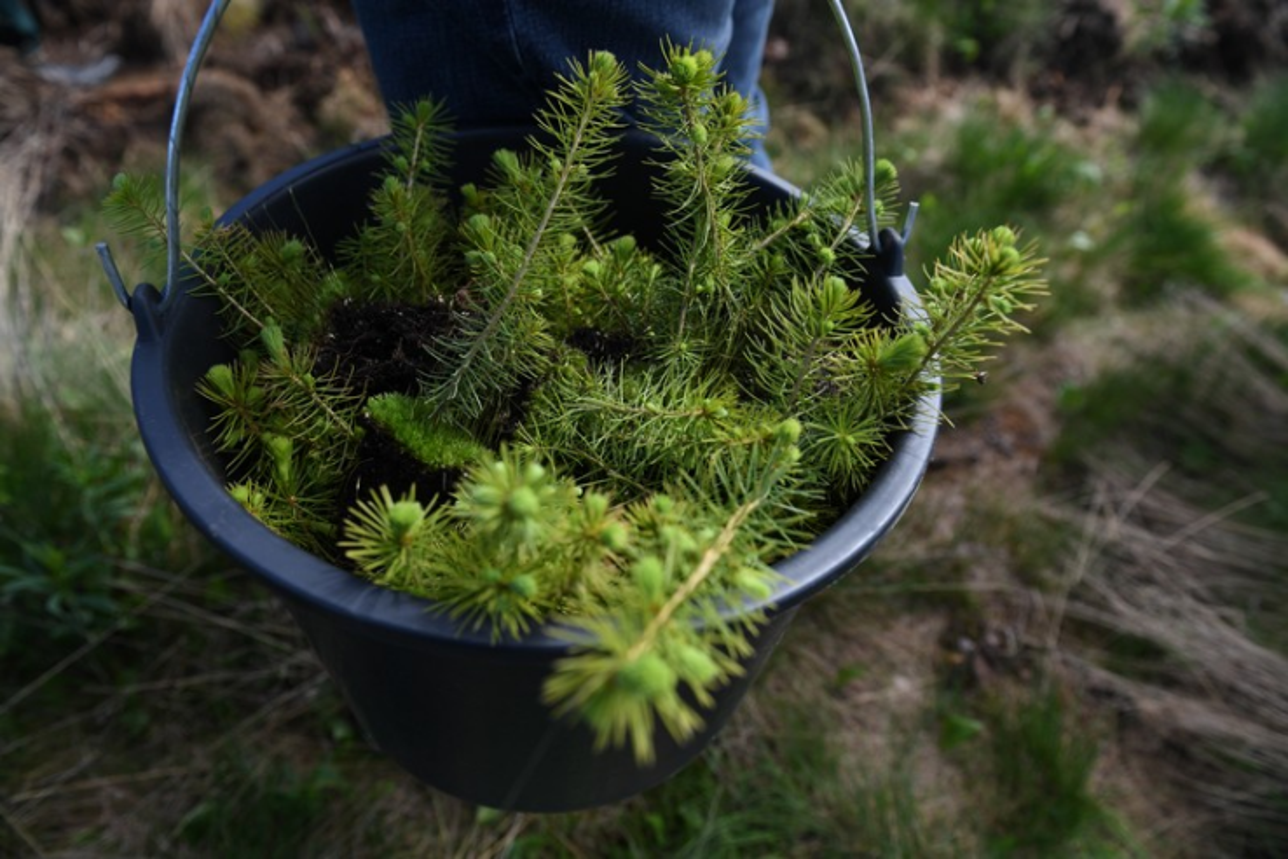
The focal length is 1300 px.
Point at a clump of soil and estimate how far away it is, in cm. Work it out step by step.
Position in the image: (383, 344)
Opposite edges: (318, 355), (447, 330)
Apparent size = sqrt((447 - 318)^2 + (355 - 330)^2) = 131 px
Physical size ≈ 5.7 cm
Depth = focal length * physical size / apparent size = 1300 * 5.7 / 131 = 56.6 cm
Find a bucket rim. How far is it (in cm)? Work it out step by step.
Position in the image: (411, 608)
Opposite edges: (145, 447), (899, 517)
Apparent size = sqrt((899 - 145)^2 + (517 - 447)^2) = 757 px
Physical size ≈ 28.1 cm
Depth = focal length * physical size / apparent size = 1300 * 28.1 / 757 = 48.3 cm
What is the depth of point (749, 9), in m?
0.739
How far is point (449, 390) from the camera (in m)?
0.529
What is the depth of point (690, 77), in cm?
49.8
